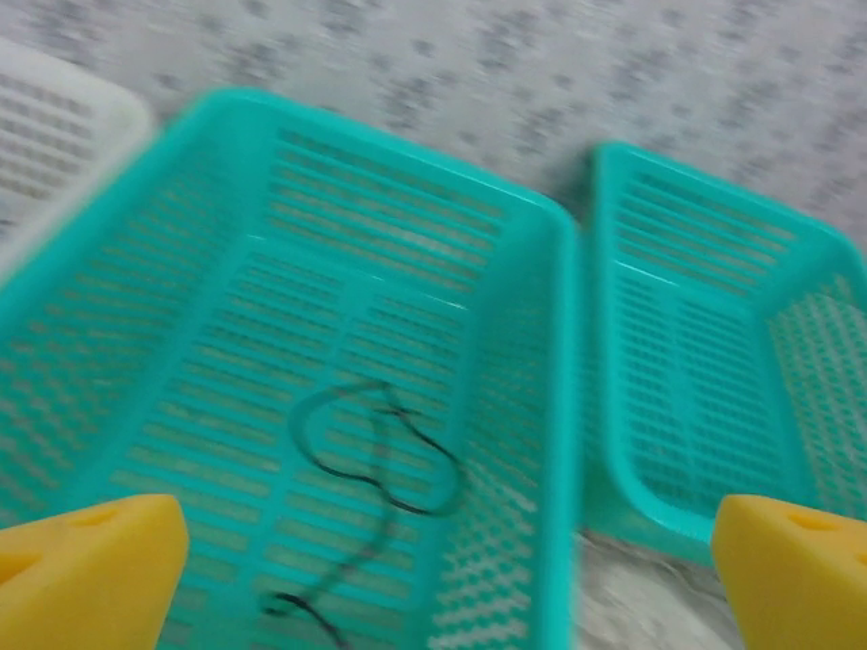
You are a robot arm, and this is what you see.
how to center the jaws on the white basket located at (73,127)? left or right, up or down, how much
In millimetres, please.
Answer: 232 millimetres left, 42 millimetres up.
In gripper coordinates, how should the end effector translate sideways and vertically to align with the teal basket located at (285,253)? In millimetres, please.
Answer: 125 millimetres left, 55 millimetres down.
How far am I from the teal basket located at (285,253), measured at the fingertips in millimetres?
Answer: Approx. 351 millimetres.
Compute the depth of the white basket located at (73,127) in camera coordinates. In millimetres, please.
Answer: Approx. 327 millimetres.
